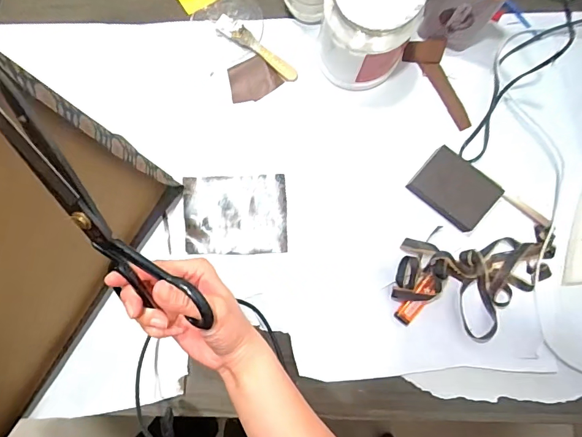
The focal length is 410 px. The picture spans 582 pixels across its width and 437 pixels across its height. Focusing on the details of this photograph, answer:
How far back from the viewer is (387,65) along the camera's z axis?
531mm

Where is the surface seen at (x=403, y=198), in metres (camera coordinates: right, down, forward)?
(0.148, -0.027, 0.554)

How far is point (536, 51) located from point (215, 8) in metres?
0.447

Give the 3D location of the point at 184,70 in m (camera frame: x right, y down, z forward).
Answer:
(-0.153, -0.213, 0.573)

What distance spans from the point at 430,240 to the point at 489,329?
13.3cm

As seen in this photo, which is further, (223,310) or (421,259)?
(421,259)

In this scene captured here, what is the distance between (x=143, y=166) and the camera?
1.482 ft

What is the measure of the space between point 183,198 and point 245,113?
148 mm

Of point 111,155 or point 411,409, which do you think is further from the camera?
point 411,409

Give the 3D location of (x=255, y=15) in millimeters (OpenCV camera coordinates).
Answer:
(-52, -292, 580)

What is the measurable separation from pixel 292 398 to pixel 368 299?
217mm

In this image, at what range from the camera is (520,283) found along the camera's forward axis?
21.44 inches

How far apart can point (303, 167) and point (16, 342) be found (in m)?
0.415

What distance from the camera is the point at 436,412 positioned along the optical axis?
0.533 m

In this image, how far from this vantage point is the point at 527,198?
57.1cm

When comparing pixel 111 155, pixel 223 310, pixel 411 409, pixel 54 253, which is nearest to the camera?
pixel 223 310

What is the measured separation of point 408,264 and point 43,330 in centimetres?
47.0

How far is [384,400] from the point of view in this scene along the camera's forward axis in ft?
1.770

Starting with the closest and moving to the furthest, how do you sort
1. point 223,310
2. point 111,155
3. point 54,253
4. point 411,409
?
point 223,310
point 111,155
point 54,253
point 411,409

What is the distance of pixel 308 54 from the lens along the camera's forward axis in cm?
58.1

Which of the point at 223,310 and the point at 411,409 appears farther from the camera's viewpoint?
the point at 411,409

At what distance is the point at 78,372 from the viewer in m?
0.553

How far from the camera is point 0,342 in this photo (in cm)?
43.0
